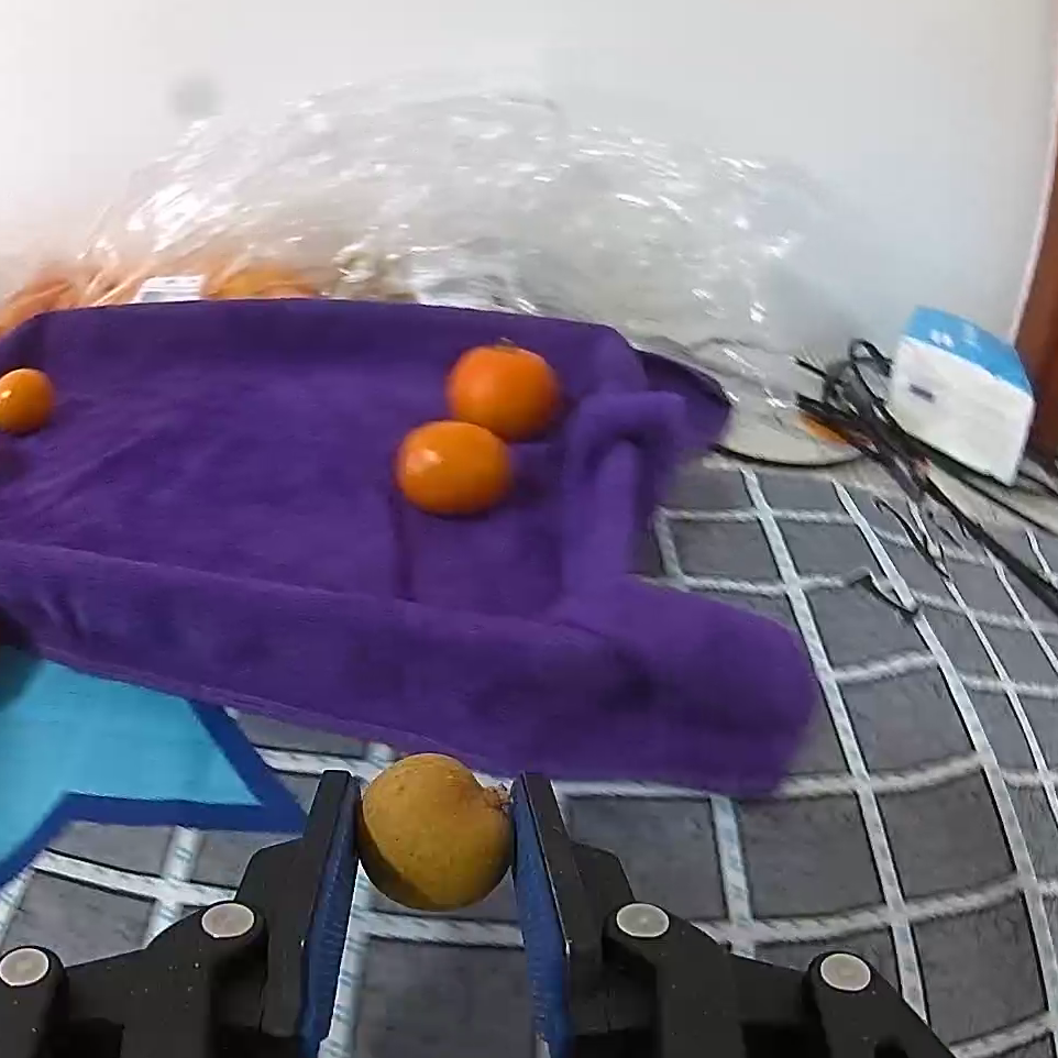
[request] Which of these is closer to the viewer: the yellow fruit located at column 436, row 836 or the purple towel?
1: the yellow fruit 2: the purple towel
[reply] 1
[request] What's the length of the vector from the blue star located at column 51, row 747 to the orange located at column 454, row 469?
1: 14.8 centimeters 2: 60.8 centimeters 3: 7.3 centimeters 4: 30.0 centimeters
[reply] 1
[request] How far away does the blue star located at column 51, row 747 sit from the point where this was shot?
1: 31.9 centimeters 2: 16.3 centimeters
[reply] 2
[request] Determine whether the orange located at column 454, row 469 is narrower than 8.4 centimeters.
1: No 2: Yes
[reply] 2
